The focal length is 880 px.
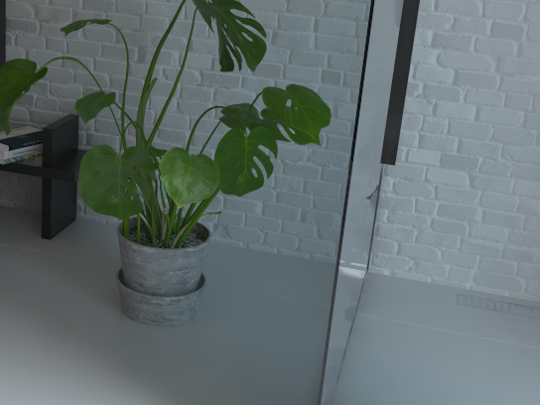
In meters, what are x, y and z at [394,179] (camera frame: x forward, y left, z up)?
(1.84, -0.25, 0.05)

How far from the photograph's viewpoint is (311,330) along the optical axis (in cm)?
290

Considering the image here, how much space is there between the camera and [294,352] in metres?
2.74

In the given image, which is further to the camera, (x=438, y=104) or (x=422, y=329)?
(x=422, y=329)

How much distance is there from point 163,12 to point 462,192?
1.79 m

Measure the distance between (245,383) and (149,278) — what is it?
463mm

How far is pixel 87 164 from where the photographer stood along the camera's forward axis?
2404mm

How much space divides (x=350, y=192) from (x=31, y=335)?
1.27 meters

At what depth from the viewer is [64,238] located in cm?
339

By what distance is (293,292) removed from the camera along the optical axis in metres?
3.16

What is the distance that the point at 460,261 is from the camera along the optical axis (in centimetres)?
187

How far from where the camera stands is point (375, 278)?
1.92 meters

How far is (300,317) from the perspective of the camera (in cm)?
298

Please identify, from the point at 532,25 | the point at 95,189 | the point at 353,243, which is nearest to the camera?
the point at 532,25

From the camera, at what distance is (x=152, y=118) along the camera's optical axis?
134 inches

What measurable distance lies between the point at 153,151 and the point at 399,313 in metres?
1.41

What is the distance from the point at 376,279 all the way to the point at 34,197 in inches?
82.9

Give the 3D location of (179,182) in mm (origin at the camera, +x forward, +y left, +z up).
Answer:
(2168, 226, 50)

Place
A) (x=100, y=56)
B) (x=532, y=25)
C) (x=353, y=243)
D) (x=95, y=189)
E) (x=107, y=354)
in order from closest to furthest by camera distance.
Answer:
1. (x=532, y=25)
2. (x=353, y=243)
3. (x=95, y=189)
4. (x=107, y=354)
5. (x=100, y=56)

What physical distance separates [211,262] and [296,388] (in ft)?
2.93

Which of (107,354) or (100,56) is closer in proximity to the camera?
(107,354)

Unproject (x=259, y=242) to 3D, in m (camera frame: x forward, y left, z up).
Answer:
(3.48, 0.04, -0.16)

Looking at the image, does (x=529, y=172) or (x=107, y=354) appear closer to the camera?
(x=529, y=172)
